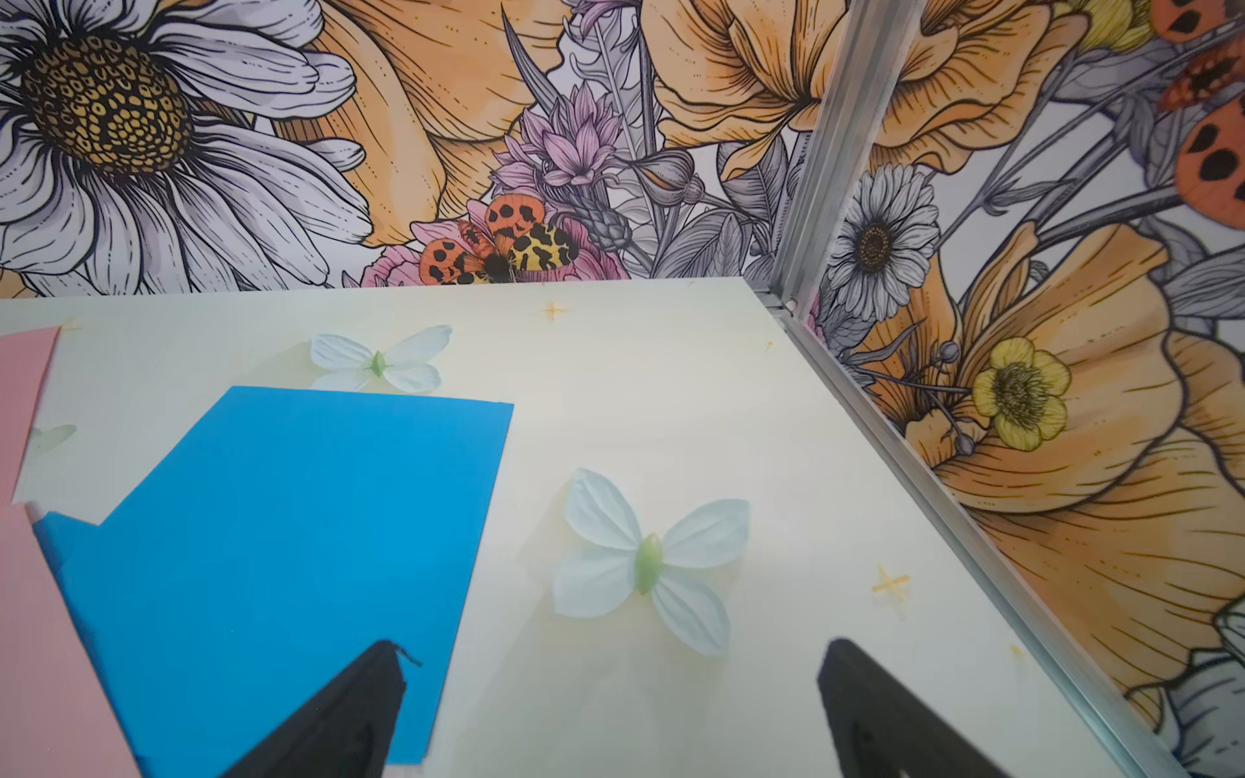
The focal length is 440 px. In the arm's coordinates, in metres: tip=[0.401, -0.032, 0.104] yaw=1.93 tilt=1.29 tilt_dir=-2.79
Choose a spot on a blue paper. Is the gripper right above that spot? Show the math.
Blue paper: pixel (292, 544)
Going straight down, the gripper lands at: (605, 768)
Gap right in the picture ≈ -0.167 m
Gap up in the picture ≈ 0.086 m
Picture right, in the arm's axes = (cos(yaw), sin(yaw)) = (cos(1.93), sin(1.93)) = (-0.352, 0.936)
Picture up, in the arm's axes = (-sin(yaw), cos(yaw)) = (-0.936, -0.352)
Move = gap right × picture right + gap up × picture up = -0.167 × (-0.352, 0.936) + 0.086 × (-0.936, -0.352) = (-0.022, -0.187) m
New position = tip + move = (0.401, -0.032) + (-0.022, -0.187) = (0.379, -0.219) m
Distance to move = √((-0.022)² + (-0.187)²) = 0.188 m
Lined up (within 0.02 m)? 0.188 ≥ 0.02, so no
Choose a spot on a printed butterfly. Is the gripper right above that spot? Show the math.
Printed butterfly: pixel (521, 244)
Going straight down, the gripper lands at: (605, 768)
Gap right in the picture ≈ -0.094 m
Gap up in the picture ≈ 0.390 m
Picture right, in the arm's axes = (cos(yaw), sin(yaw)) = (cos(1.93), sin(1.93)) = (-0.352, 0.936)
Picture up, in the arm's axes = (-sin(yaw), cos(yaw)) = (-0.936, -0.352)
Move = gap right × picture right + gap up × picture up = -0.094 × (-0.352, 0.936) + 0.390 × (-0.936, -0.352) = (-0.332, -0.225) m
New position = tip + move = (0.401, -0.032) + (-0.332, -0.225) = (0.069, -0.257) m
Distance to move = √((-0.332)² + (-0.225)²) = 0.401 m
Lined up (within 0.02 m)? 0.401 ≥ 0.02, so no
